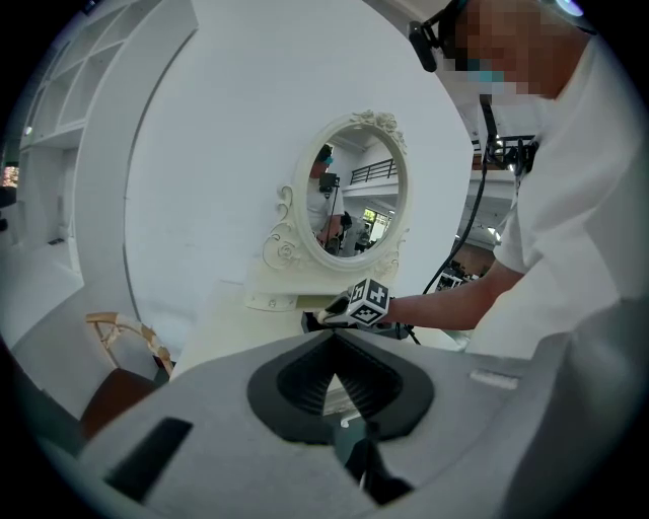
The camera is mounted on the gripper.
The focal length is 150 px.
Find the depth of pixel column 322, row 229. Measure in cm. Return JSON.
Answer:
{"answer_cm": 68.4}
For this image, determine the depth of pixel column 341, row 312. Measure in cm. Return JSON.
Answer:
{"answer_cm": 41.5}
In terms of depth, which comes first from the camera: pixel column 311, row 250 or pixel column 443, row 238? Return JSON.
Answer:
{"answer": "pixel column 311, row 250"}
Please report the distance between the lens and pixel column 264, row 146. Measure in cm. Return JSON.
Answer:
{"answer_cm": 47.5}
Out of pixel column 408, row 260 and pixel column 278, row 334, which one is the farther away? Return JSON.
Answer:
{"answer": "pixel column 408, row 260"}
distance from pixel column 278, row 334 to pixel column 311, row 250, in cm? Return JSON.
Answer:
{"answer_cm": 33.1}
